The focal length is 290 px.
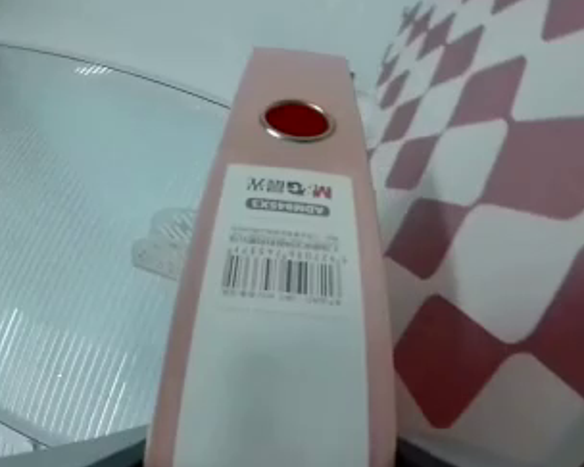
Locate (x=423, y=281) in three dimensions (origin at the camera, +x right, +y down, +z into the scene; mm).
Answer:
(101, 35, 210)

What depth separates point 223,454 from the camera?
0.209 ft

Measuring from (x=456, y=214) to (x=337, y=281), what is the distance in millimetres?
153

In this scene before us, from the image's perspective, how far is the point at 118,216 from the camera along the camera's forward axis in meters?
0.680

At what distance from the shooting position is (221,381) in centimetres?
7.6

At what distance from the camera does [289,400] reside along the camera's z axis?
0.076 meters

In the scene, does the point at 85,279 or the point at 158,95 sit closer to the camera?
the point at 85,279

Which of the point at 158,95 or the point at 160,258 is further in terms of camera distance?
the point at 158,95

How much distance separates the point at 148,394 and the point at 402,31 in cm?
96.0

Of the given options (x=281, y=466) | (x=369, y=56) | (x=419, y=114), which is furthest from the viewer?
(x=369, y=56)

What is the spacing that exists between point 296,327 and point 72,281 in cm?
71.5

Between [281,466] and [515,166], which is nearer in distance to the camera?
[281,466]

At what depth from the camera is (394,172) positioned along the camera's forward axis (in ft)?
1.126

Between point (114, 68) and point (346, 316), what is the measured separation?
1.135 meters

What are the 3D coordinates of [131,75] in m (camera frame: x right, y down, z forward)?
(-0.524, -0.545, 0.857)

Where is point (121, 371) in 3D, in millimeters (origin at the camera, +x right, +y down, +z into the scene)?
(-383, 300, 538)

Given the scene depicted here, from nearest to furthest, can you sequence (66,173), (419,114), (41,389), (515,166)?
(515,166), (419,114), (41,389), (66,173)

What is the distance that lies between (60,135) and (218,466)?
3.225 feet

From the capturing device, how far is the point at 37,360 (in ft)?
1.538

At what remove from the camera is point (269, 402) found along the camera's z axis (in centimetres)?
7.5

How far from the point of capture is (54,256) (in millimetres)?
579

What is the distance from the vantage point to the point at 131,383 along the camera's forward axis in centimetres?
53.6

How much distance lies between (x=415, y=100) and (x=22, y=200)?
0.894m
